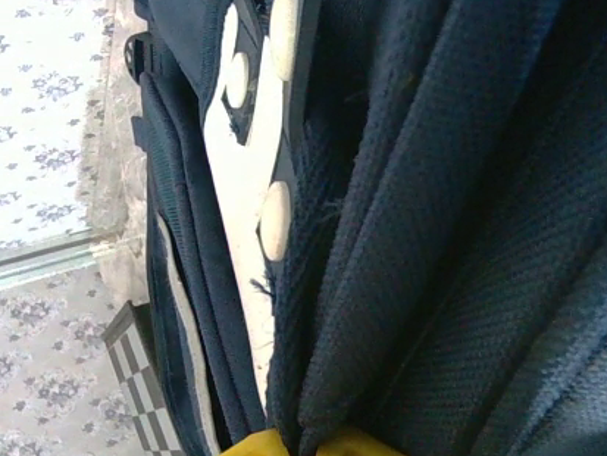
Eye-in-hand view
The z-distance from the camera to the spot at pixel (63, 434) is 68.4 centimeters.
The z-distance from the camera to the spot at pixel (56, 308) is 75.8 centimeters.
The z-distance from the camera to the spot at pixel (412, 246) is 7.1 centimeters.
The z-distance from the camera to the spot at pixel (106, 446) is 69.3 centimeters.
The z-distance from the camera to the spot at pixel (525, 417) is 7.1 centimeters.
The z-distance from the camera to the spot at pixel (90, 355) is 74.1 centimeters.
